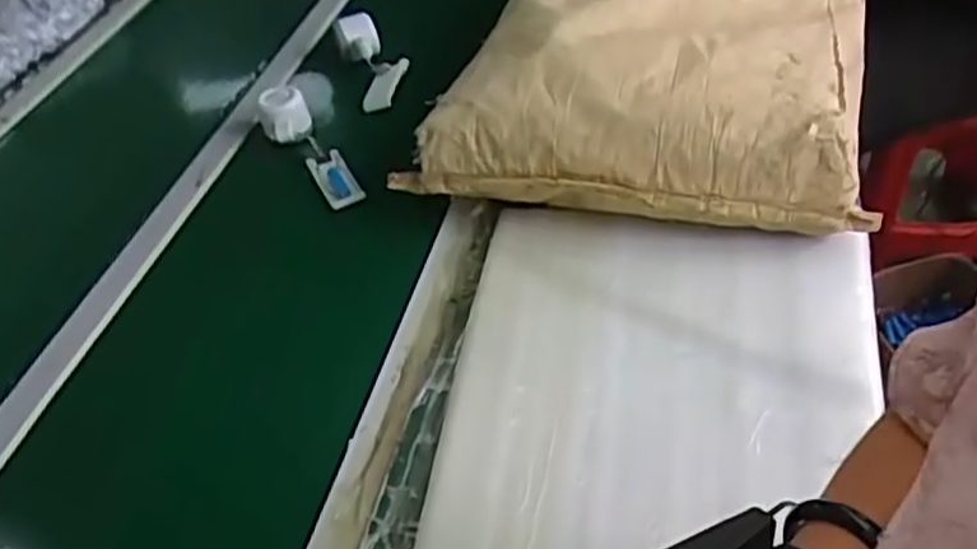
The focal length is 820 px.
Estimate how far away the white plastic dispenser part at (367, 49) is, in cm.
107.9
